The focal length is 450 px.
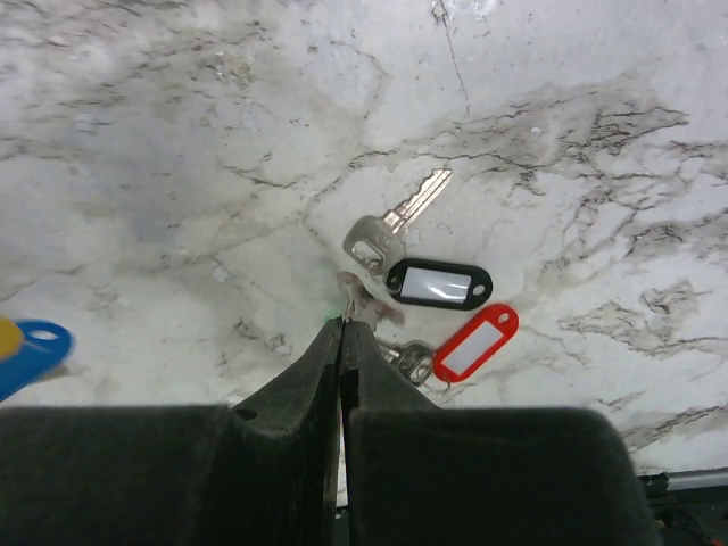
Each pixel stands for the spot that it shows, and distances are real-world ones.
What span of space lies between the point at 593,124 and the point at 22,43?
206mm

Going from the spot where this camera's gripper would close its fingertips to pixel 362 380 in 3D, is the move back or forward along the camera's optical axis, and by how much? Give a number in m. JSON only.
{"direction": "back", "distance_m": 0.057}

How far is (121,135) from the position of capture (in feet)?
0.531

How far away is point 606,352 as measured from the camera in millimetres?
225

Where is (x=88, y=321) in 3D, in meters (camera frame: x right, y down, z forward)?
(-0.121, 0.020, 0.193)

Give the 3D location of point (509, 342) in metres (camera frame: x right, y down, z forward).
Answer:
(0.069, 0.033, 0.217)

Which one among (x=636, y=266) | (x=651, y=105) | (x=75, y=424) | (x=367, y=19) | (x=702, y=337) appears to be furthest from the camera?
(x=702, y=337)

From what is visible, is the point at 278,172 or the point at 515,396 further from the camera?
the point at 515,396

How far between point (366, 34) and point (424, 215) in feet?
0.232

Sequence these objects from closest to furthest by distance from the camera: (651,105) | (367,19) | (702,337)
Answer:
1. (367,19)
2. (651,105)
3. (702,337)

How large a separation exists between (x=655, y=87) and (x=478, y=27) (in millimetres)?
75

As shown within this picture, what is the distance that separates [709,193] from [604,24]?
9.0cm

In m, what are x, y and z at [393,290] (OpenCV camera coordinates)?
(0.012, 0.007, 0.197)

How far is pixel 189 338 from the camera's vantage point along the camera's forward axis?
0.201 metres

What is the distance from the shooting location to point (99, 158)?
165 millimetres

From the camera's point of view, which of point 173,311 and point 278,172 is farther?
point 173,311

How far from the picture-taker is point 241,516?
3.6 cm

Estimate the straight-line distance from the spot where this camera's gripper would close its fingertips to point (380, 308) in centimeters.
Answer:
5.5

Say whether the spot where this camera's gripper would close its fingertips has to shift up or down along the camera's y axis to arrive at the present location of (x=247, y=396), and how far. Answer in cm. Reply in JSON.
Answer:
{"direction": "down", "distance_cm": 4.1}

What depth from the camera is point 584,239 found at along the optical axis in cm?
19.6

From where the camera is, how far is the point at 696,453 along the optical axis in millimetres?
264

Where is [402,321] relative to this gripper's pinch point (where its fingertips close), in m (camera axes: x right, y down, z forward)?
(0.023, 0.003, 0.057)

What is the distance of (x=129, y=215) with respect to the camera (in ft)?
0.573

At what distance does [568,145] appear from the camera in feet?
0.582

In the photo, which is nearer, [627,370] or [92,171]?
[92,171]

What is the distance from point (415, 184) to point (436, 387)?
0.104 metres

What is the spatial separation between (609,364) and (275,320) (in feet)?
0.557
